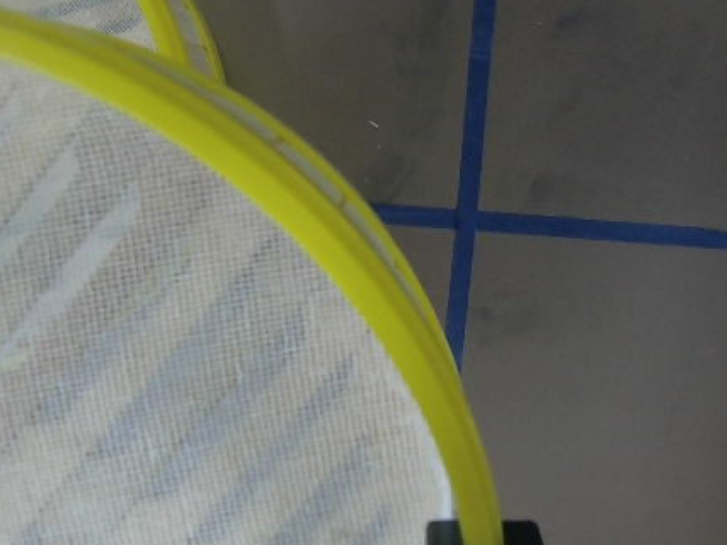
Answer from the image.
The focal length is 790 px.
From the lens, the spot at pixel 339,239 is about 13 centimetres away.
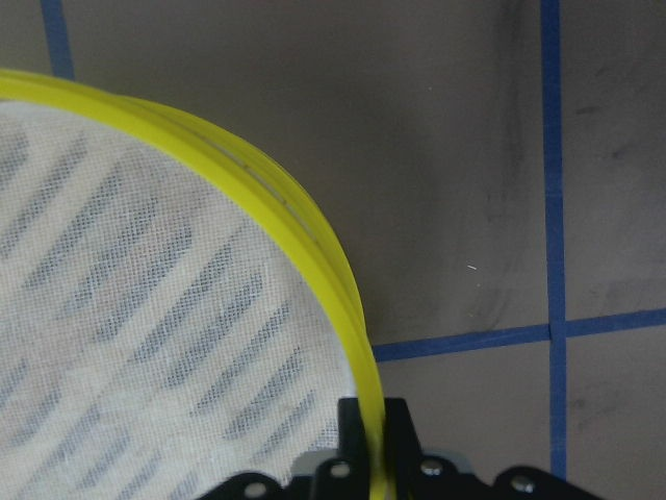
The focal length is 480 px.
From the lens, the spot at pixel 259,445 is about 17 centimetres away.
